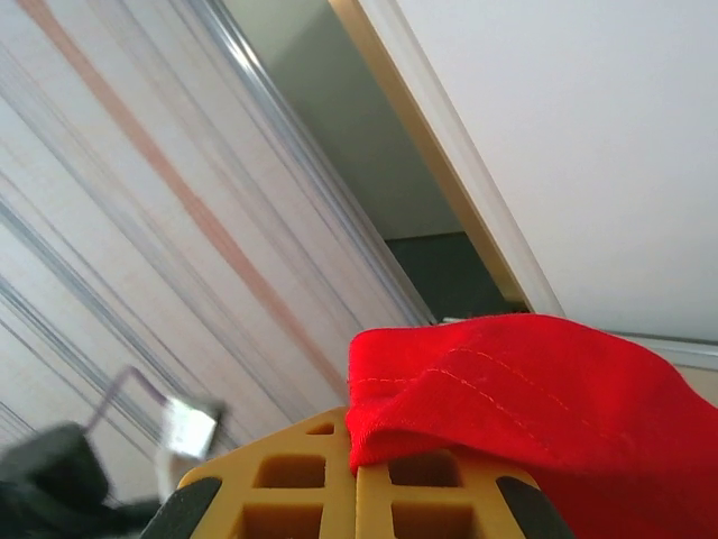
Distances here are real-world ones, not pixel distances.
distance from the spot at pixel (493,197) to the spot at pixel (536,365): 72.2 cm
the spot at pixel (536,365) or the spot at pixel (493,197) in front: The spot at pixel (536,365)
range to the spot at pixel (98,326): 70.5 cm
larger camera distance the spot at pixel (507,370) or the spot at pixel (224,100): The spot at pixel (224,100)
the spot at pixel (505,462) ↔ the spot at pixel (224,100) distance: 85.9 cm
